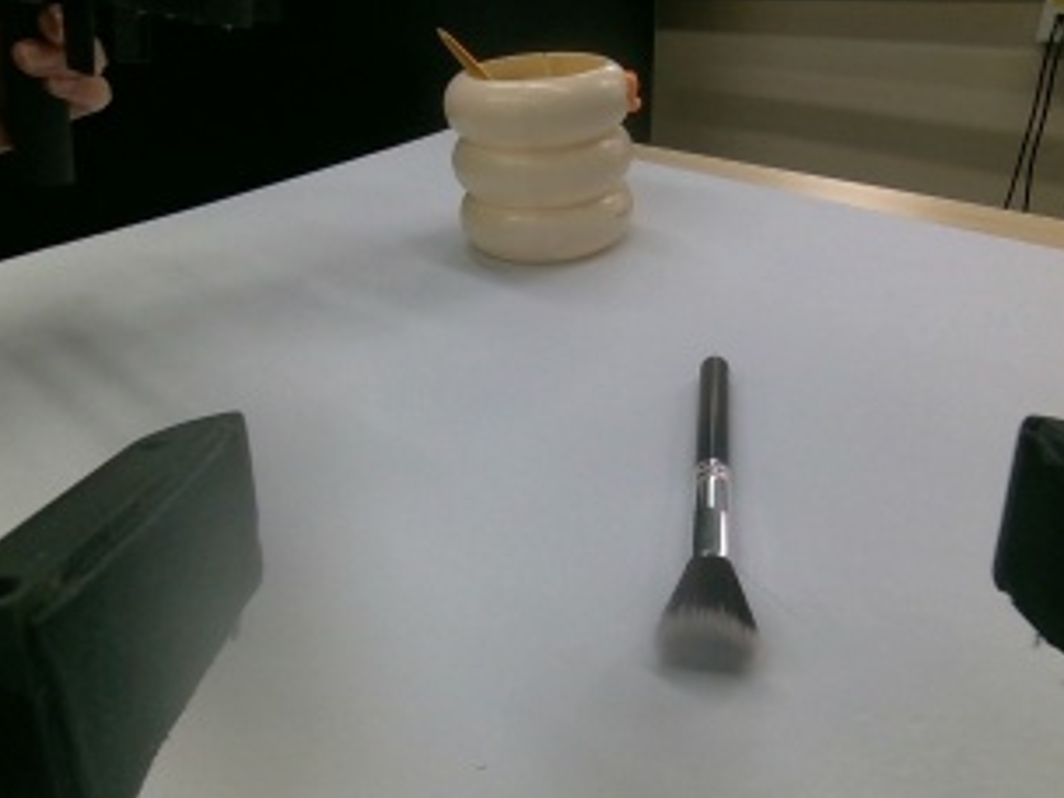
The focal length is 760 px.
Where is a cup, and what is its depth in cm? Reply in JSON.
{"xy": [544, 152], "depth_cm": 39.4}
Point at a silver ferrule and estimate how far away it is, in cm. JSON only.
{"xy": [712, 477], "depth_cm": 24.9}
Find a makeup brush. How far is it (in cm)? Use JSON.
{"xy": [708, 628], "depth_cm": 19.3}
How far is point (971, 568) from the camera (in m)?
0.22
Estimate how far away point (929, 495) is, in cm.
24.7
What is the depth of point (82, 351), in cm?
38.4
